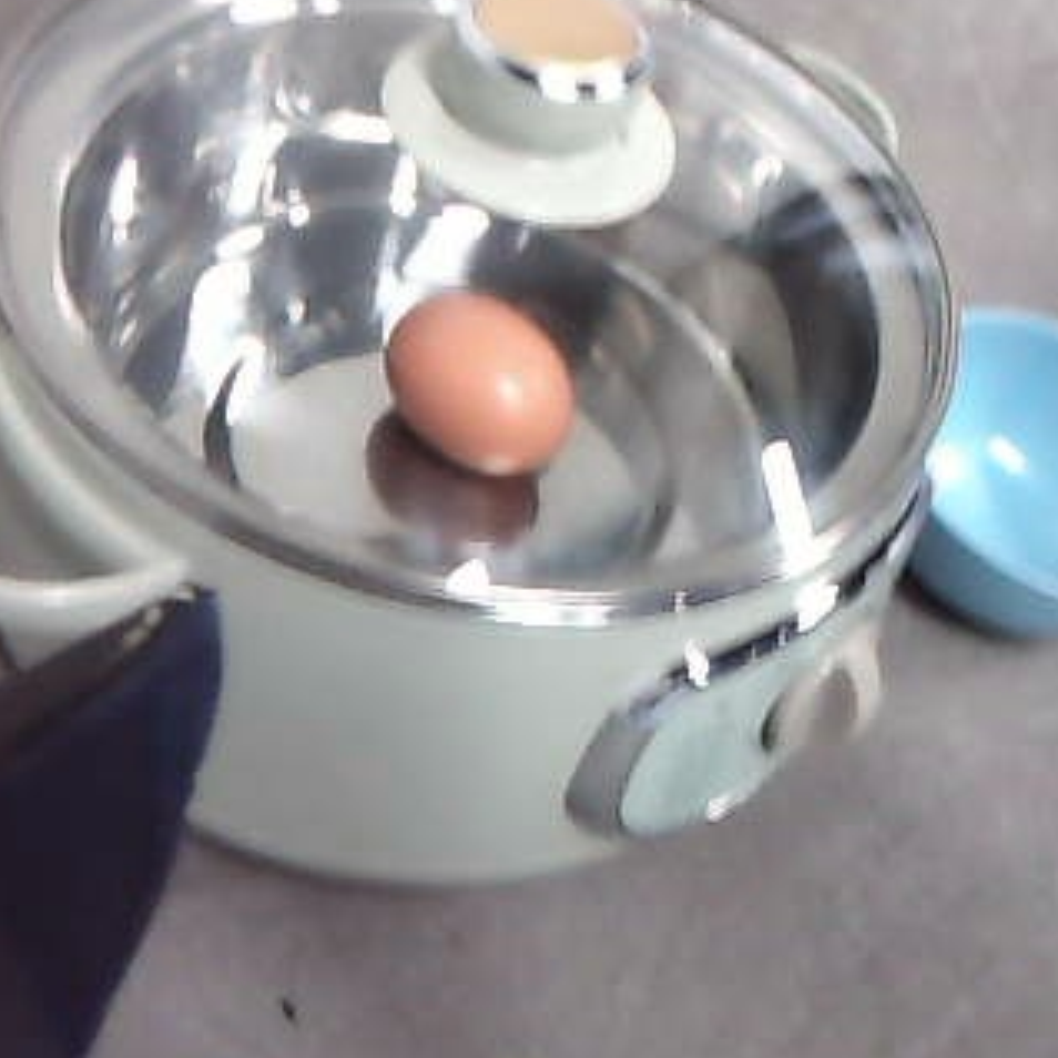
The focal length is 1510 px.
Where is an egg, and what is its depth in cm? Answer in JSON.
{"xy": [484, 387], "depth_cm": 42.2}
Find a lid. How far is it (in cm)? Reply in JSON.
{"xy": [297, 128], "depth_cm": 42.0}
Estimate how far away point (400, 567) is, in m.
0.298
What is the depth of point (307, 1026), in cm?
36.1
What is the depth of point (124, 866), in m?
0.112
